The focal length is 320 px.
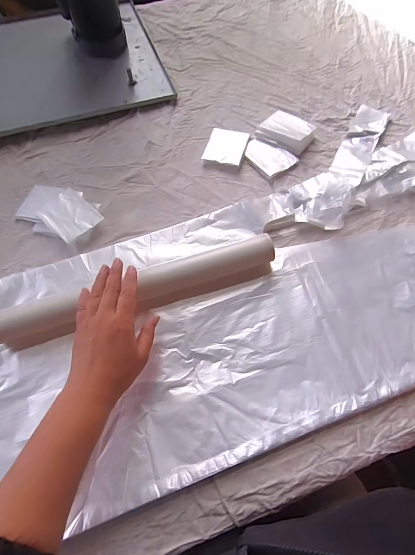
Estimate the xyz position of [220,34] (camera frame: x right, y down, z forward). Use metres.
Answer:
(0.027, -0.501, 0.675)

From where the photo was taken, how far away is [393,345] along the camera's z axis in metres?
0.393

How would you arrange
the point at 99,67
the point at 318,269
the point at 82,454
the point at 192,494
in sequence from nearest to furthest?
1. the point at 82,454
2. the point at 192,494
3. the point at 318,269
4. the point at 99,67

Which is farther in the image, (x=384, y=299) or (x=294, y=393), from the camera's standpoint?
(x=384, y=299)

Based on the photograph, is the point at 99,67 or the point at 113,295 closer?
the point at 113,295

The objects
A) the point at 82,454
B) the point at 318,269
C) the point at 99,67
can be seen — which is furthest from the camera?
the point at 99,67

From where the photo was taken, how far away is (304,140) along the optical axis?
53.3 centimetres

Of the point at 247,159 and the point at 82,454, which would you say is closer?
the point at 82,454

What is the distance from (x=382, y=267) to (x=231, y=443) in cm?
30.2

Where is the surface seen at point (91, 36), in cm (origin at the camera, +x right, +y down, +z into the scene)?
(-21.9, -45.5, 62.1)

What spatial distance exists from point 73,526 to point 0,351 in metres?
0.214

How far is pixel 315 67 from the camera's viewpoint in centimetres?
63.1

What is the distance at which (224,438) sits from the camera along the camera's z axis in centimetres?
35.1

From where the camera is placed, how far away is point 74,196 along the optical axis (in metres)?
0.489

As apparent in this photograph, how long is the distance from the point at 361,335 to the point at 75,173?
0.489m

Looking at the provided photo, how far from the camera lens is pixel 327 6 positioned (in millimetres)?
712

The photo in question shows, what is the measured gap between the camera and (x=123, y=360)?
327mm

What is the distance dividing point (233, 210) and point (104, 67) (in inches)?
16.83

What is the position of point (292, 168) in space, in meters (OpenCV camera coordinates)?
(0.138, -0.178, 0.526)

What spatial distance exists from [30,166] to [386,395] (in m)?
0.611

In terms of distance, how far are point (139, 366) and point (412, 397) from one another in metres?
0.319

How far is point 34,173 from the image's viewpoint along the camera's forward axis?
1.733ft

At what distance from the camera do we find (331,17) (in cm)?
69.7
